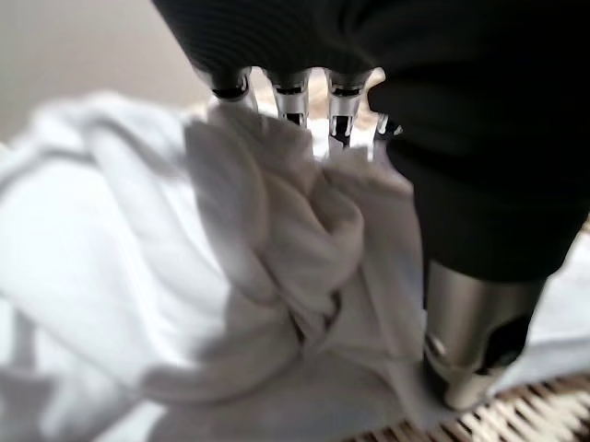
Is it the case that the surface at [407, 160] lies farther from the camera than the surface at [298, 54]? Return JSON.
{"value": false}
how far away is the surface at [407, 160] from the surface at [396, 168]
Report lengths in cm. Return JSON.
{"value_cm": 0.5}
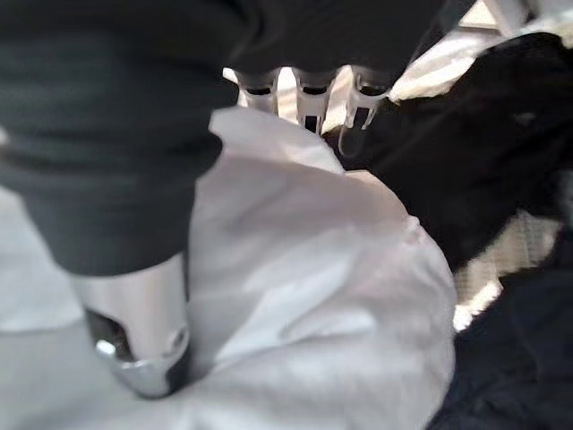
how far away is the surface at [119, 333] from the surface at [54, 246]
Report lengths in cm. Return JSON.
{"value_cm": 2.4}
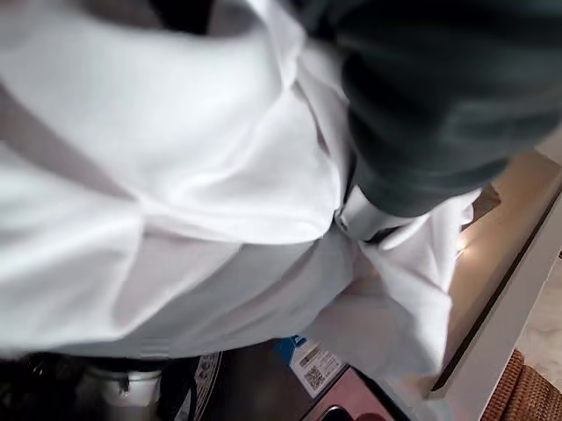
how far away is the surface at [286, 89] from the surface at [39, 236]
Report lengths in cm. Return JSON.
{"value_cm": 7.7}
